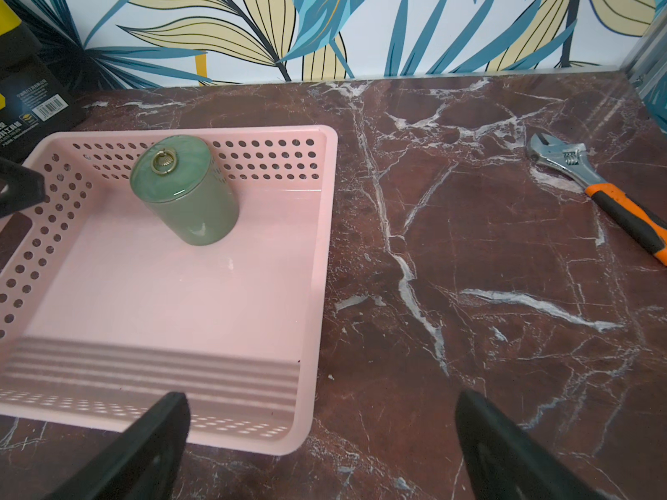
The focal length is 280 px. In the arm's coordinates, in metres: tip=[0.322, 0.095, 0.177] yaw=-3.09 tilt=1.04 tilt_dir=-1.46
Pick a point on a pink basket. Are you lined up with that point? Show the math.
Pink basket: pixel (116, 315)
Where the gripper would land, going straight down: (341, 427)
Gap right in the image ≈ -0.236 m
Gap up in the image ≈ 0.093 m
Image right, in the arm's axes = (cos(yaw), sin(yaw)) = (cos(-3.09), sin(-3.09)) = (-0.999, -0.052)
Image up, in the arm's axes = (-sin(yaw), cos(yaw)) = (0.052, -0.999)
Move = gap right · image right + gap up · image up = -0.236 · (-0.999, -0.052) + 0.093 · (0.052, -0.999) = (0.241, -0.081) m
New position = tip + move = (0.322, 0.095) + (0.241, -0.081) = (0.563, 0.014) m
Length of the move = √(0.241² + (-0.081)²) = 0.254 m
Lined up (within 0.02 m)? 0.254 ≥ 0.02, so no
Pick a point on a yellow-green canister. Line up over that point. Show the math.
Yellow-green canister: pixel (177, 180)
Where the gripper would land, going straight down: (341, 427)
Gap right in the image ≈ -0.140 m
Gap up in the image ≈ 0.176 m
Image right, in the arm's axes = (cos(yaw), sin(yaw)) = (cos(-3.09), sin(-3.09)) = (-0.999, -0.052)
Image up, in the arm's axes = (-sin(yaw), cos(yaw)) = (0.052, -0.999)
Move = gap right · image right + gap up · image up = -0.140 · (-0.999, -0.052) + 0.176 · (0.052, -0.999) = (0.149, -0.169) m
New position = tip + move = (0.322, 0.095) + (0.149, -0.169) = (0.471, -0.074) m
Length of the move = √(0.149² + (-0.169)²) = 0.225 m
Already lined up (within 0.02 m)? 0.225 ≥ 0.02, so no
